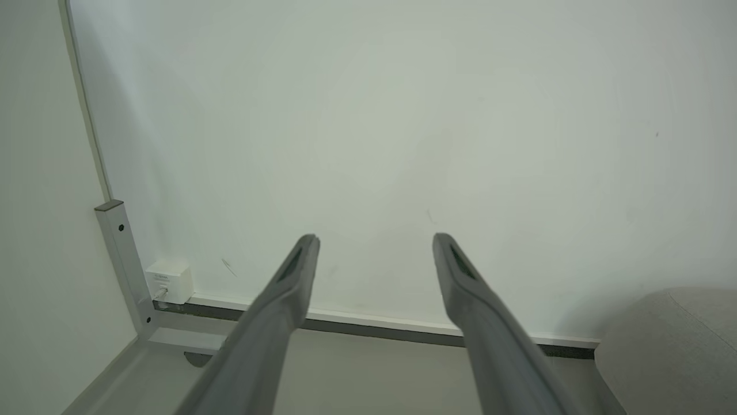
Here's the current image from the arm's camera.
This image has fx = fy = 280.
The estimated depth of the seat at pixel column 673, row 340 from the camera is 451 mm.
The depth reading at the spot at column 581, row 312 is 693 mm.
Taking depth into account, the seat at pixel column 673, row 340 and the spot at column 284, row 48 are 855 mm apart.
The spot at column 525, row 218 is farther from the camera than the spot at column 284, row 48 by 104 mm.
